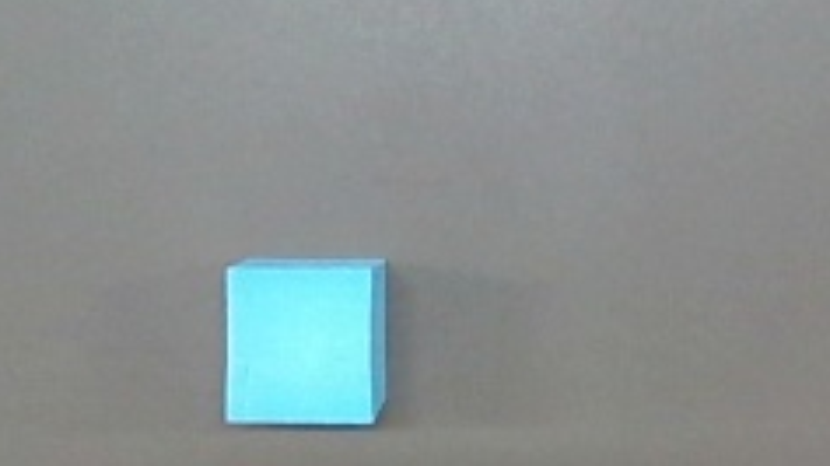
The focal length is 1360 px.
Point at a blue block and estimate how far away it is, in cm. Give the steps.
Position in the image: (306, 324)
Opposite edges: (304, 261), (304, 425)
Size in the image = 425 - 261 = 164 px
Physical size ~ 6.5 cm
Distance = focal length * physical size / size in the image = 1360 * 6.5 / 164 = 53.9 cm
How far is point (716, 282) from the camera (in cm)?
59.2
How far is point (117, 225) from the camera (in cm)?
58.7
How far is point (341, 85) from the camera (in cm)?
57.8
